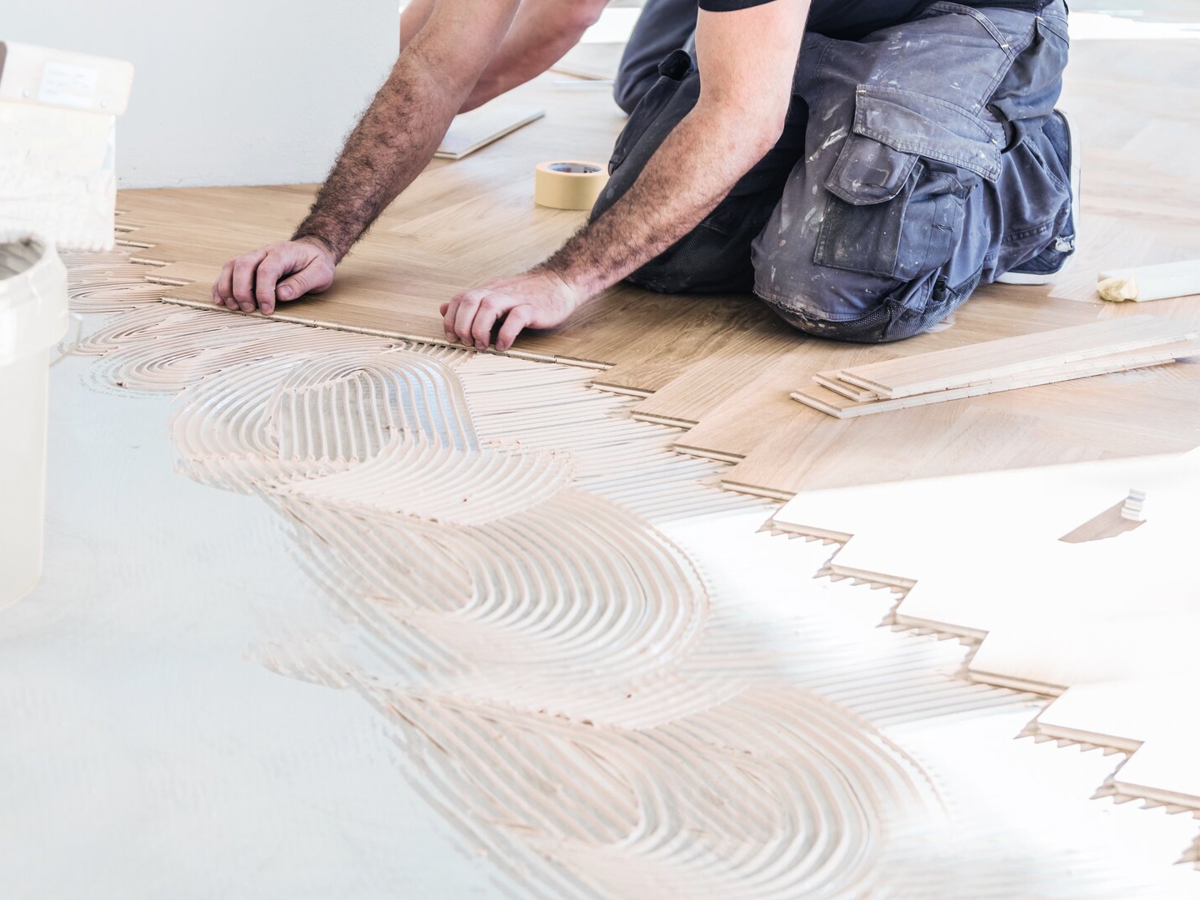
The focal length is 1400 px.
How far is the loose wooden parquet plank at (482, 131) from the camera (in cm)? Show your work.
Endpoints: (436, 158), (534, 107)
Actual size ~ 26.5 cm
Apparent size = sqrt((534 - 436)**2 + (158 - 107)**2) = 110 px
Depth = focal length * actual size / apparent size = 1400 * 26.5 / 110 = 337.3 cm
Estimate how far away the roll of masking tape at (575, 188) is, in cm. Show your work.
Endpoints: (534, 183), (606, 183)
Actual size ~ 14.3 cm
Apparent size = 606 - 534 = 72 px
Depth = focal length * actual size / apparent size = 1400 * 14.3 / 72 = 278.1 cm
